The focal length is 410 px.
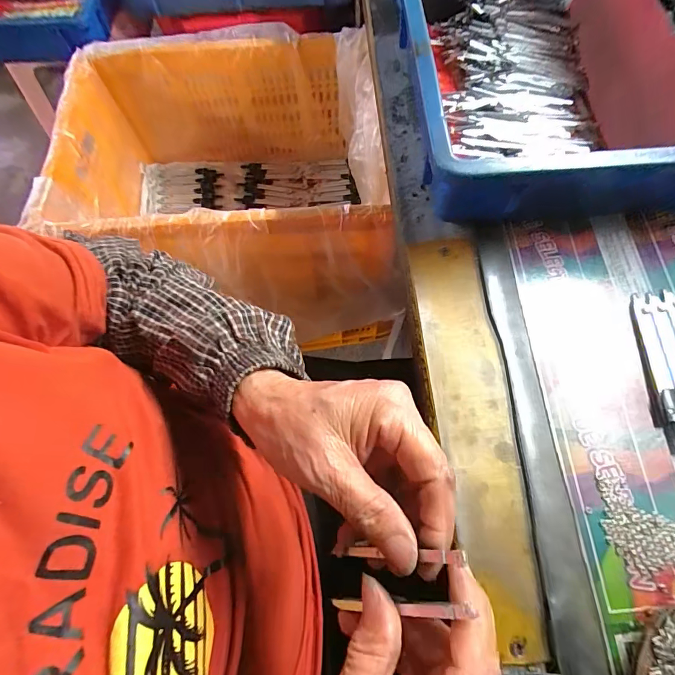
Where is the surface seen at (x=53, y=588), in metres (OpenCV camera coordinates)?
(-0.132, 0.116, 0.188)

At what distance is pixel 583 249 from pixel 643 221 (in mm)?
60

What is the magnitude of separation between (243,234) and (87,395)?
347mm

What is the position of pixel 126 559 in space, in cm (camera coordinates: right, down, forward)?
(-10.6, 11.2, 20.4)

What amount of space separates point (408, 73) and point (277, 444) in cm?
40.3

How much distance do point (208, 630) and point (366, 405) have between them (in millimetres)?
172

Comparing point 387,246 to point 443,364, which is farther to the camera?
point 387,246

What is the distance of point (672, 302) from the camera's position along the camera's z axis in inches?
12.13

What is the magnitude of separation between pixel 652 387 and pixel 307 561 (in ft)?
1.002

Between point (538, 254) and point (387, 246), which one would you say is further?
point (387, 246)

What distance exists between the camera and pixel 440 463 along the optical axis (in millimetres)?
180

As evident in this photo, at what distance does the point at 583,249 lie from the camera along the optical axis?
33.7 centimetres

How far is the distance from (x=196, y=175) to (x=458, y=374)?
74.1 cm

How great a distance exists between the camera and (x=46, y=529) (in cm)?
18.8

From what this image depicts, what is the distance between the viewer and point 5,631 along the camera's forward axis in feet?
0.529

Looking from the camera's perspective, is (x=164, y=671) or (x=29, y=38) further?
(x=29, y=38)

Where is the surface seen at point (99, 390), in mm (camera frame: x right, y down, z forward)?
(-134, 30, 228)

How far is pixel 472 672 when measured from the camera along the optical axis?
143 mm

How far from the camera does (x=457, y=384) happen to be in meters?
0.293

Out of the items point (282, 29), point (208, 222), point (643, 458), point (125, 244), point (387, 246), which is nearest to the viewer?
point (643, 458)

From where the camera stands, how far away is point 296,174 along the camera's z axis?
842 mm

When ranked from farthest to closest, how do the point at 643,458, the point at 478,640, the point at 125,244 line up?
the point at 125,244 → the point at 643,458 → the point at 478,640

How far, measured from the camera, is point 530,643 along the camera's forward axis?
0.235 metres
